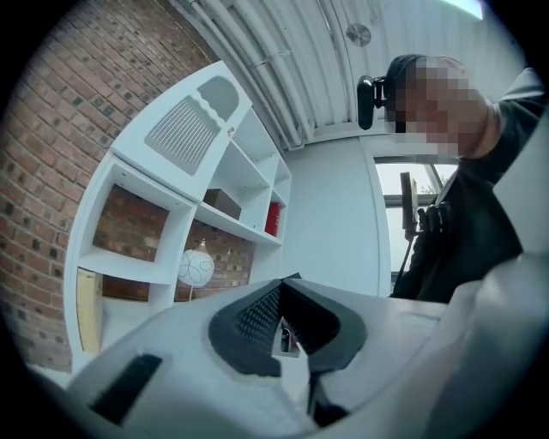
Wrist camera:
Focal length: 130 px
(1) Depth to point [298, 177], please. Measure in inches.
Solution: About 61.1 inches.
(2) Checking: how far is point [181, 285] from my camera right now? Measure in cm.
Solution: About 55.4 centimetres.
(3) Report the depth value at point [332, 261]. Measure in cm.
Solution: About 105.0 centimetres.
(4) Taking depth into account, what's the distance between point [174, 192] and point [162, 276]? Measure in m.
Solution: About 0.258 metres.
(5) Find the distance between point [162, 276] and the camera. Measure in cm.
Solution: About 29.7 centimetres.
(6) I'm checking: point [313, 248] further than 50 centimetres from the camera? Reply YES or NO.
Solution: YES.
